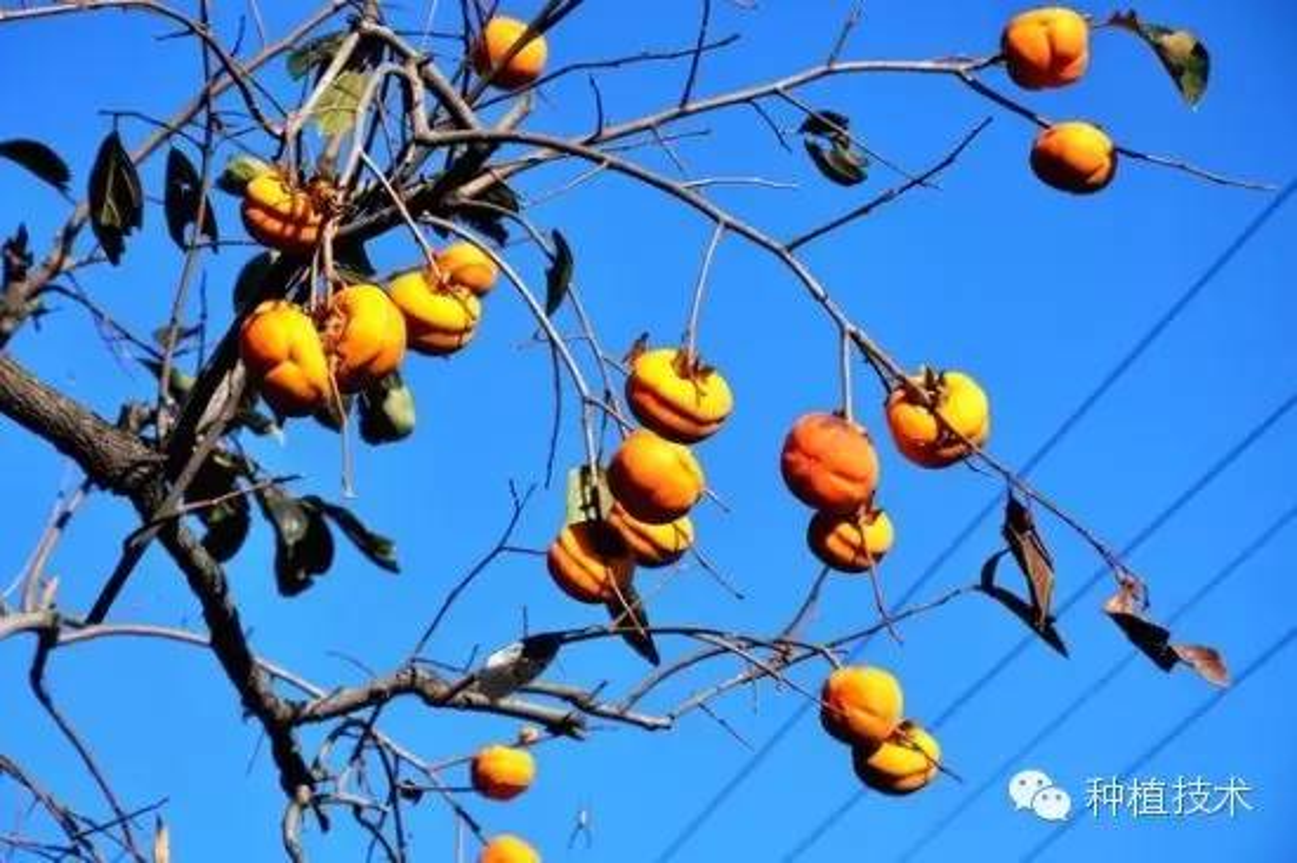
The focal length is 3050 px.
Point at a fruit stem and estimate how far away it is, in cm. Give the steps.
Location: (699, 295)
Endpoints: (687, 361), (718, 220)
Size in the image = √((718 − 687)² + (361 − 220)²) = 144 px
Physical size ≈ 8.4 cm
Depth = focal length × physical size ÷ size in the image = 3050 × 8.4 ÷ 144 = 177.9 cm
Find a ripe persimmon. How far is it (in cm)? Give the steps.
Location: (286, 357)
Endpoints: (262, 302), (310, 413)
Size in the image = √((310 − 262)² + (413 − 302)²) = 121 px
Physical size ≈ 6.7 cm
Depth = focal length × physical size ÷ size in the image = 3050 × 6.7 ÷ 121 = 168.9 cm
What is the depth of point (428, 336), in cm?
182.9
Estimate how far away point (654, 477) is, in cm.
174.1
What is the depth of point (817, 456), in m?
1.721
